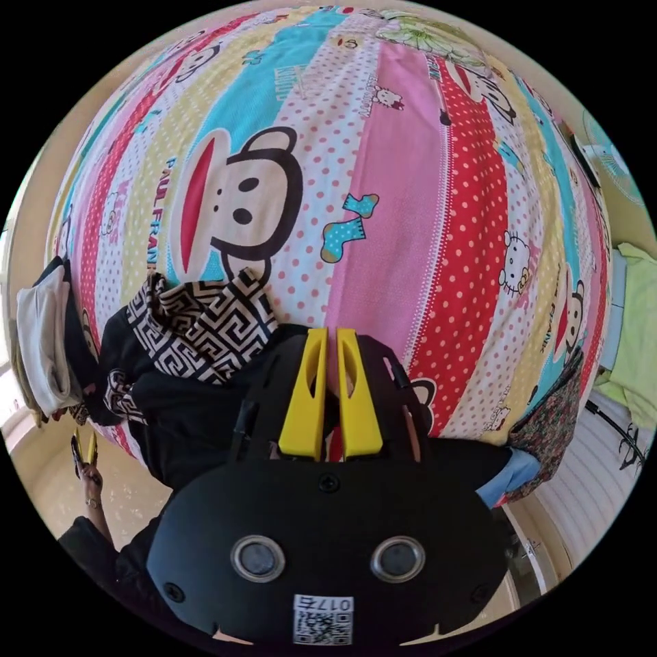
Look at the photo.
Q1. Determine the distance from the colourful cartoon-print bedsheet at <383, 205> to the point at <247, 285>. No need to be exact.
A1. 16 centimetres

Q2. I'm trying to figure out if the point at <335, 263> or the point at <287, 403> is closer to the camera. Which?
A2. The point at <287, 403>

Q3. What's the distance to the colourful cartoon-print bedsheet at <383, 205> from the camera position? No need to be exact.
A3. 16 centimetres

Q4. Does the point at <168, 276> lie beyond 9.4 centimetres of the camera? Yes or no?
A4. Yes

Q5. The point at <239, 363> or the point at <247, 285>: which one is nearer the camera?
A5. The point at <247, 285>

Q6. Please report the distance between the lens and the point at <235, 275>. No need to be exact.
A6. 18 centimetres

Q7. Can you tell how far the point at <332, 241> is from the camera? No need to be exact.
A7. 17 centimetres

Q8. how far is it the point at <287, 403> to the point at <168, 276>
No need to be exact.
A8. 22 centimetres

